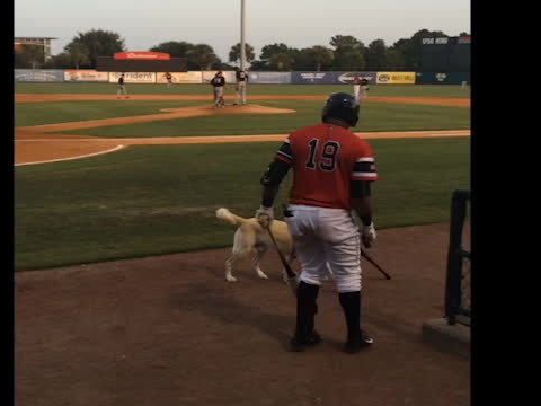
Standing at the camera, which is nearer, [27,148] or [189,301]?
[189,301]

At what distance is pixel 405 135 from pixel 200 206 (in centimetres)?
1328

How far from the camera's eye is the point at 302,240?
5.36m

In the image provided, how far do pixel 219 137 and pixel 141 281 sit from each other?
1531cm

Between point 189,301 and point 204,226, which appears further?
point 204,226

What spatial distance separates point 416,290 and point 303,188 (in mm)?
2445

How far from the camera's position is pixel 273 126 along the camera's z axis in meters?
25.7

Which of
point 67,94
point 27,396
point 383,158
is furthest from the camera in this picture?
point 67,94

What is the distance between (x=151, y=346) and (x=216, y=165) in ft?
34.6

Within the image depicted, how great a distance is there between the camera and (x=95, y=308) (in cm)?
633

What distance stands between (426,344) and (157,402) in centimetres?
230

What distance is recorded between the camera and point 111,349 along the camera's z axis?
5344 mm

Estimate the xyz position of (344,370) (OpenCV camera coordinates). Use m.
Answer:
(0.53, 1.21, 5.00)

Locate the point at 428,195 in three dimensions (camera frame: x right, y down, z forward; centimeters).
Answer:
(281, -13, 1241)

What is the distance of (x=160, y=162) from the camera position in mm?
16174

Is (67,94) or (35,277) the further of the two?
(67,94)

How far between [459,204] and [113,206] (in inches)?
279

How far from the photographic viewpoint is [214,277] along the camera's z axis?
749cm

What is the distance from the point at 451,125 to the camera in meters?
27.1

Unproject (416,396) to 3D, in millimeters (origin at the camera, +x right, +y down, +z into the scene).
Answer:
(959, 1272, 4590)

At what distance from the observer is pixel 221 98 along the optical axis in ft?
113

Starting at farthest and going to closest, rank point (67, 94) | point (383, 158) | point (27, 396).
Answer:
point (67, 94), point (383, 158), point (27, 396)

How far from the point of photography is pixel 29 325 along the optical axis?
5.89 metres
